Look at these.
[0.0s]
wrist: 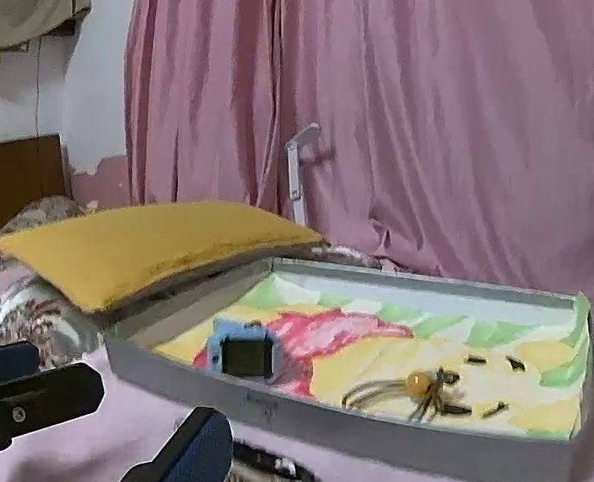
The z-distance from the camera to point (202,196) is 195.9 cm.
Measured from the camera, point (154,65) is 195.5 cm away.
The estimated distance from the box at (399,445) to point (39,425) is 18.1 cm.
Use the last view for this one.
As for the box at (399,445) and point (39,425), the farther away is the box at (399,445).
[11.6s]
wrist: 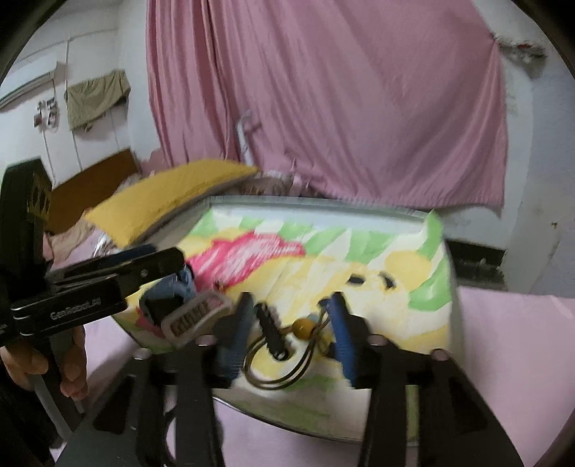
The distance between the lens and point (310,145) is 119.1 cm.
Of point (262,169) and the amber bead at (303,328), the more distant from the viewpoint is point (262,169).
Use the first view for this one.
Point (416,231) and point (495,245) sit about 26.0 cm from each other.
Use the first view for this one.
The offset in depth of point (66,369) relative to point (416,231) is -134.0 cm.
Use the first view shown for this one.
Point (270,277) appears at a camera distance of 56.4 cm.
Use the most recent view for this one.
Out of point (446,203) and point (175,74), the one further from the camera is point (175,74).
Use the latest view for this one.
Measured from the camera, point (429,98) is 72.0 cm away.
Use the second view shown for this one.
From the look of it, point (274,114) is 114.9 cm from the camera.
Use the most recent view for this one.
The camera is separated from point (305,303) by 19.1 cm.
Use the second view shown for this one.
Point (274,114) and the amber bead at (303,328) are 129.9 cm apart.
